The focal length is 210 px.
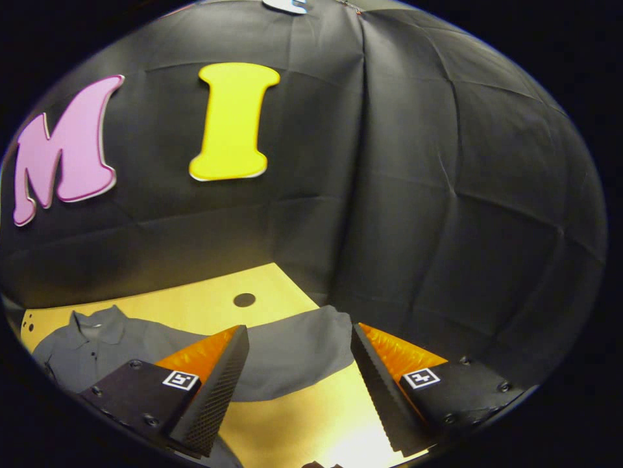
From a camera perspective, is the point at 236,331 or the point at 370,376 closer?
the point at 370,376

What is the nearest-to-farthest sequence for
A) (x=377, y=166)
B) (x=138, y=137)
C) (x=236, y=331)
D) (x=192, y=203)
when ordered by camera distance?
(x=236, y=331), (x=138, y=137), (x=192, y=203), (x=377, y=166)

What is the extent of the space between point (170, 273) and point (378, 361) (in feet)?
1.670

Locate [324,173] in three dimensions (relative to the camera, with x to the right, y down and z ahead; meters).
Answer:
(0.036, -0.176, 0.520)

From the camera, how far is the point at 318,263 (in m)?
0.616

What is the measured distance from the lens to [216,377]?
2.70 inches

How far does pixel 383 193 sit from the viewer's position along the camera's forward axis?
500mm

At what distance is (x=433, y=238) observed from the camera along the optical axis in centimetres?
44.5

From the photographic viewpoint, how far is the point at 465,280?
399mm

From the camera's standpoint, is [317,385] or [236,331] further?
[317,385]

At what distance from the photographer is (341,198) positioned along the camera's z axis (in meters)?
0.568

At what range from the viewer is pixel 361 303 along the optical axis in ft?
1.827

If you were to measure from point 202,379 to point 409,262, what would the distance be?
20.07 inches

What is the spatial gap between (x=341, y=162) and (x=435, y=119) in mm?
302

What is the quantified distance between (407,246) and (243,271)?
436mm

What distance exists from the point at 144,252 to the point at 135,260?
0.123ft

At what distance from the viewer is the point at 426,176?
43.8 centimetres

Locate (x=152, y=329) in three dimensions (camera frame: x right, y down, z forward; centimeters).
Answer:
(-29.8, 20.6, 27.1)

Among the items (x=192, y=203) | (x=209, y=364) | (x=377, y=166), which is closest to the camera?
(x=209, y=364)

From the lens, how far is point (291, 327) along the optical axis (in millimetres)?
352

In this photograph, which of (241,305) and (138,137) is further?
(241,305)

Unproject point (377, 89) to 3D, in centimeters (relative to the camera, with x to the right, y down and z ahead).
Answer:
(20.3, -47.8, 44.8)

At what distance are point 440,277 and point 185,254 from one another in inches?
24.49
